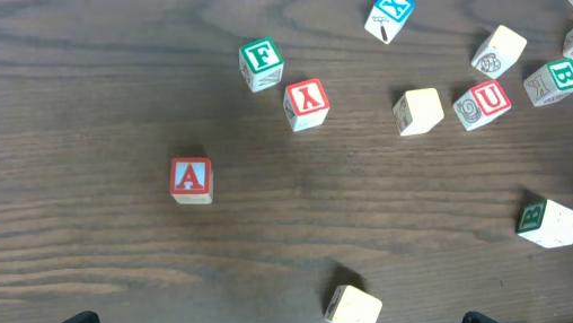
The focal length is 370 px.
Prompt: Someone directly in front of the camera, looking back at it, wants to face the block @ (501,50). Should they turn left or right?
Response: Left.

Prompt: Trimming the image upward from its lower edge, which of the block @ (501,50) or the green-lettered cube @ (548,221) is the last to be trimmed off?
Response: The block.

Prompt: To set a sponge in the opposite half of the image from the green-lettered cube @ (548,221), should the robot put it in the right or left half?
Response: Left.

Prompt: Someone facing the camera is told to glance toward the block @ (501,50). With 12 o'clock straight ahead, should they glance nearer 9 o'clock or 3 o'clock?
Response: 9 o'clock.

